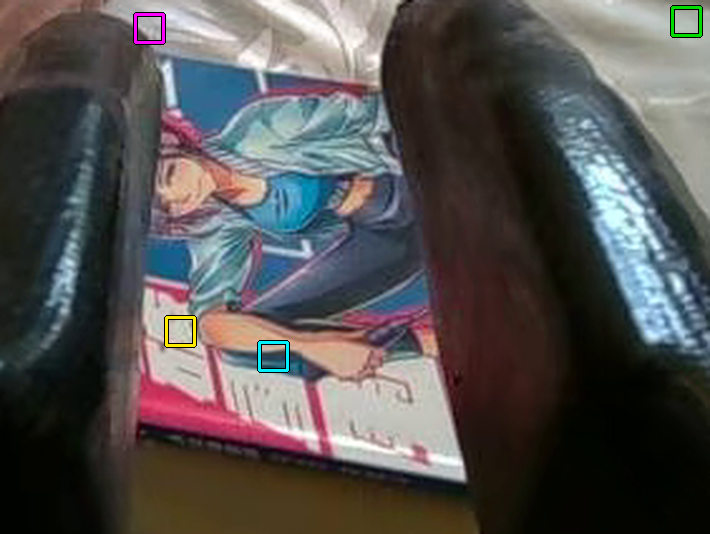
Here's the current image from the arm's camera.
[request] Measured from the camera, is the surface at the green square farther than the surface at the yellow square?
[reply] yes
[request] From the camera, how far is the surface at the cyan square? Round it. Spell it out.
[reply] thirty-five centimetres
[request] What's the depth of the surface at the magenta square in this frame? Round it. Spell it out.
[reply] forty-one centimetres
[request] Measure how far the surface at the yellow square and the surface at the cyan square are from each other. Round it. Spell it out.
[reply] three centimetres
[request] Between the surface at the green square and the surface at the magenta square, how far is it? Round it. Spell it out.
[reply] twenty-three centimetres
